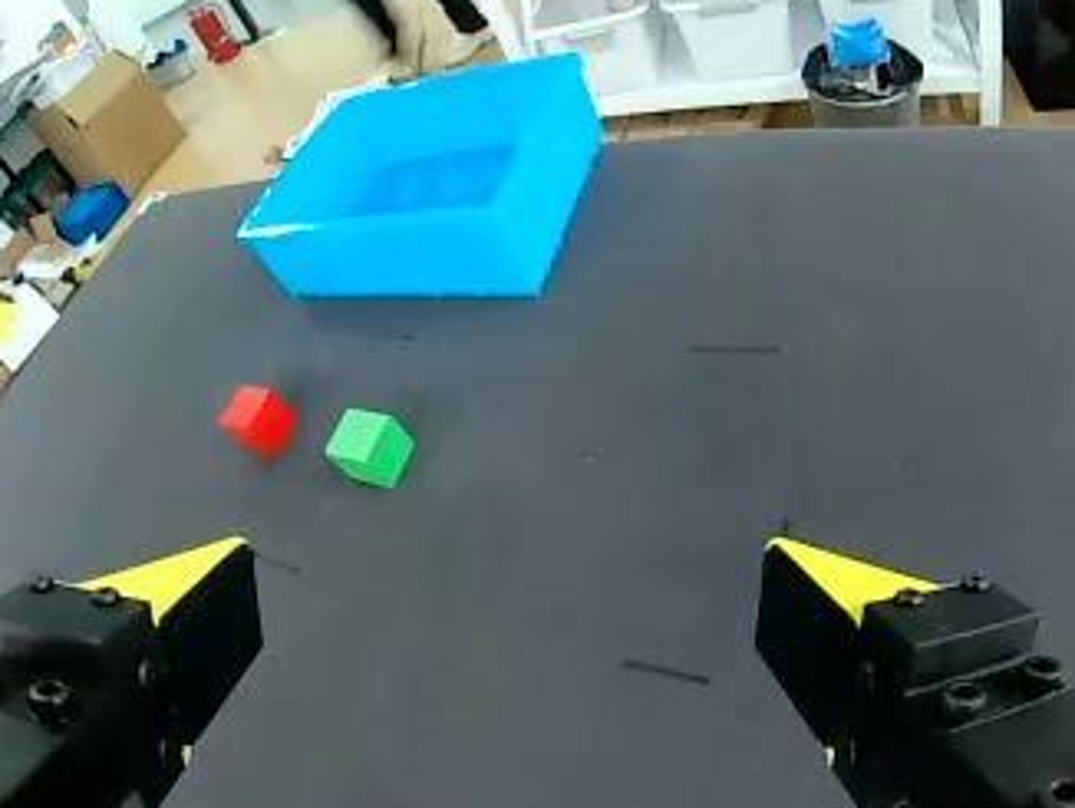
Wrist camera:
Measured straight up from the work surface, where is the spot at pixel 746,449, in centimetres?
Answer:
0.0 cm
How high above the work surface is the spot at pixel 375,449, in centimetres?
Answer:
2.4 cm
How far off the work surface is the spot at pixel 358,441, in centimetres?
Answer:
2.7 cm
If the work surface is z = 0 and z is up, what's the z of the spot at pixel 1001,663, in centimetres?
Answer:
18.3 cm
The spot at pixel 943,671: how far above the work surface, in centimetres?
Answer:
18.7 cm
